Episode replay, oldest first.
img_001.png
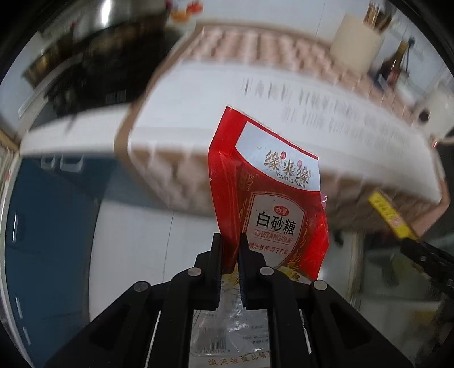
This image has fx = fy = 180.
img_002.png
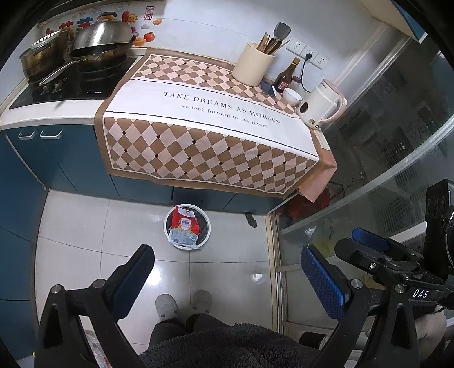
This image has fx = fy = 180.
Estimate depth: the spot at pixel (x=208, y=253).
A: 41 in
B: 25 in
A
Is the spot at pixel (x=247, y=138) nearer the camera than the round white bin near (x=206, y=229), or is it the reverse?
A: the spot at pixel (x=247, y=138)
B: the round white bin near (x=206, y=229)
A
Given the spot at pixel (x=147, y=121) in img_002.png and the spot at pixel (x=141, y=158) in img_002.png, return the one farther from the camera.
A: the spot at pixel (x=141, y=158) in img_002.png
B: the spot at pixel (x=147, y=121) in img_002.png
A
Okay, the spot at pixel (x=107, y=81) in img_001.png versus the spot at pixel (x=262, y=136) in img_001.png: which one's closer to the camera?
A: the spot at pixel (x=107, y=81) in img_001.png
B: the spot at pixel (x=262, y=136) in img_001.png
B
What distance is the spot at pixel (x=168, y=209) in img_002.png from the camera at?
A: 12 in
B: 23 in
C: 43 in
C
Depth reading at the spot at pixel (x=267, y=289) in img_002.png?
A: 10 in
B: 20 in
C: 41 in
C
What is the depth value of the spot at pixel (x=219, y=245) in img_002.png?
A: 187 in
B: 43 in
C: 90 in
B
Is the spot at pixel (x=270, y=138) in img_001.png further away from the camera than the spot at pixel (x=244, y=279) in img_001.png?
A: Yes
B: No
A
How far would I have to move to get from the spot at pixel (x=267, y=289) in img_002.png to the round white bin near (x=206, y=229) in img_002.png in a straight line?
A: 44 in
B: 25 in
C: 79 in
B
